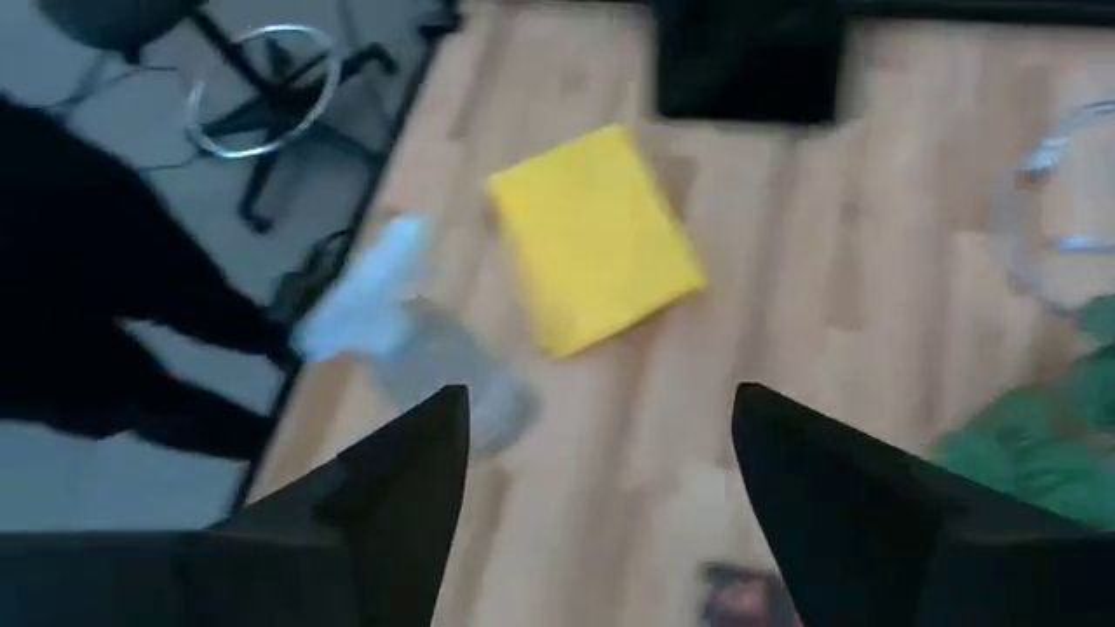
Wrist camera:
The microfiber cloth @ (605, 262) is how far from the camera? Round it. Write numbers in words.
Fifty-one centimetres.
Grasp planning: width of the microfiber cloth @ (605, 262)? Round it. Write numbers in words.
Fifteen centimetres.
